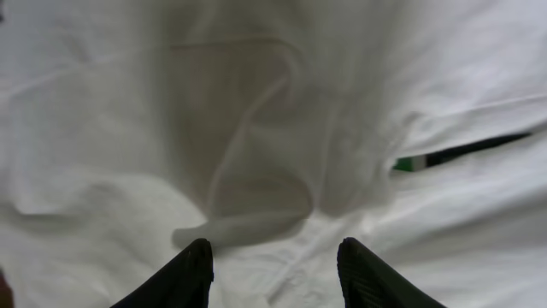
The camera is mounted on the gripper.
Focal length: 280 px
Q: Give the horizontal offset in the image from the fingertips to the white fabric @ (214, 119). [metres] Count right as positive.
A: -0.028
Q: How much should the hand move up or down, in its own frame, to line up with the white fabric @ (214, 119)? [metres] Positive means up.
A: 0.030
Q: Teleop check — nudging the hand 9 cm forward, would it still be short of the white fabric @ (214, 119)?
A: no
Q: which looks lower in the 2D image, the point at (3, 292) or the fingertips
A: the point at (3, 292)
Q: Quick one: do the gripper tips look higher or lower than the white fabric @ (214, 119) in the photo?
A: lower
